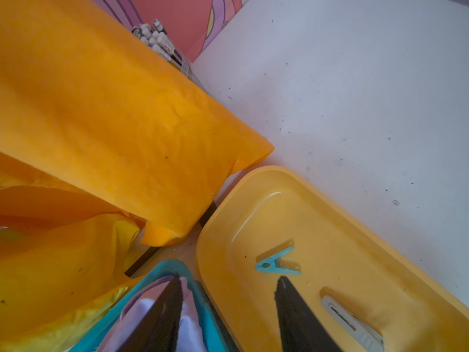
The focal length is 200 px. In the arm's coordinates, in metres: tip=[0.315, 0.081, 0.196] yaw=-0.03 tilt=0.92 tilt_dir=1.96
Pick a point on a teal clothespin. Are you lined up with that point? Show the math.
Teal clothespin: at (277, 263)
Where the gripper would land, going straight down: (299, 267)
Gap right in the image ≈ -0.027 m
Gap up in the image ≈ 0.003 m
Image right, in the arm's axes = (cos(yaw), sin(yaw)) = (cos(-0.03), sin(-0.03)) = (1.000, -0.030)
Image up, in the arm's axes = (-sin(yaw), cos(yaw)) = (0.030, 1.000)
Move = gap right × image right + gap up × image up = -0.027 × (1.000, -0.030) + 0.003 × (0.030, 1.000) = (-0.027, 0.004) m
Target = tip + move = (0.315, 0.081) + (-0.027, 0.004) = (0.288, 0.085) m
Distance to move = √((-0.027)² + 0.004²) = 0.027 m
Lined up (within 0.02 m)? 0.027 ≥ 0.02, so no
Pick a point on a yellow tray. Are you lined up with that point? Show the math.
Yellow tray: at (369, 275)
Where the gripper would land, going straight down: (299, 267)
Gap right in the image ≈ 0.073 m
Gap up in the image ≈ -0.005 m
Image right, in the arm's axes = (cos(yaw), sin(yaw)) = (cos(-0.03), sin(-0.03)) = (1.000, -0.030)
Image up, in the arm's axes = (-sin(yaw), cos(yaw)) = (0.030, 1.000)
Move = gap right × image right + gap up × image up = 0.073 × (1.000, -0.030) + (-0.005) × (0.030, 1.000) = (0.073, -0.007) m
Target = tip + move = (0.315, 0.081) + (0.073, -0.007) = (0.388, 0.074) m
Distance to move = √(0.073² + (-0.007)²) = 0.073 m
Lined up (within 0.02 m)? 0.073 ≥ 0.02, so no
